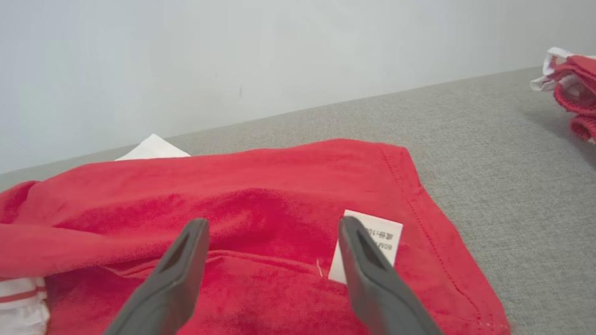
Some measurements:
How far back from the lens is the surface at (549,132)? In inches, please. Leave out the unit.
10.4
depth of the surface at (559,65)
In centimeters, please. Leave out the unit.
24.8
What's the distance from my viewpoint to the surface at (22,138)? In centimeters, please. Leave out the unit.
62.8
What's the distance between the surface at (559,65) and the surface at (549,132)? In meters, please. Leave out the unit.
0.049
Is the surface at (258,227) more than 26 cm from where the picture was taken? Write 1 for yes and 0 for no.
0
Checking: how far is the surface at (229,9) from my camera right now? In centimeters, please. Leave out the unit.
54.1
